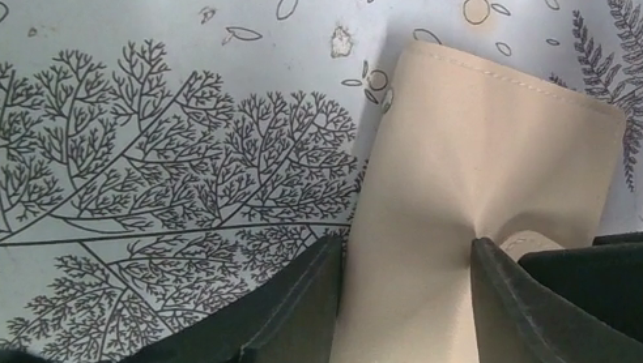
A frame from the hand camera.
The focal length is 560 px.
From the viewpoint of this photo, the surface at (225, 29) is 13.3 centimetres away.
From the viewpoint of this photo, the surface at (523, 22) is 15.7 centimetres away.
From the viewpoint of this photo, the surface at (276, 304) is 9.8 centimetres away.
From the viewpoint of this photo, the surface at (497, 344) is 10.1 centimetres away.
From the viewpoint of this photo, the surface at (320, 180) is 14.8 centimetres away.
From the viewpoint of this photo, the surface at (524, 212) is 14.9 centimetres away.
